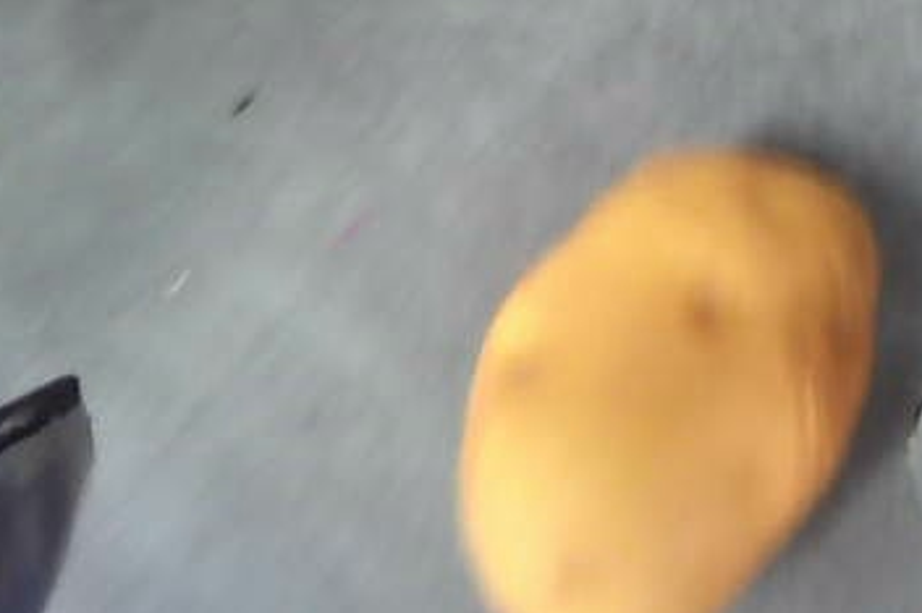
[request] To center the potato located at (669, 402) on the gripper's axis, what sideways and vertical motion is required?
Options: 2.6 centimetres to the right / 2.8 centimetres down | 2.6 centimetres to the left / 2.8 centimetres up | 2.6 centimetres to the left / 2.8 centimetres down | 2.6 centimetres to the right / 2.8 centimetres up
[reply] 2.6 centimetres to the right / 2.8 centimetres down
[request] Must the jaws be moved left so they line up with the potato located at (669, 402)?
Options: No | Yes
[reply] No
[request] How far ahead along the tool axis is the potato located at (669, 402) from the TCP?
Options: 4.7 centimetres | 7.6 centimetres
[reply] 4.7 centimetres
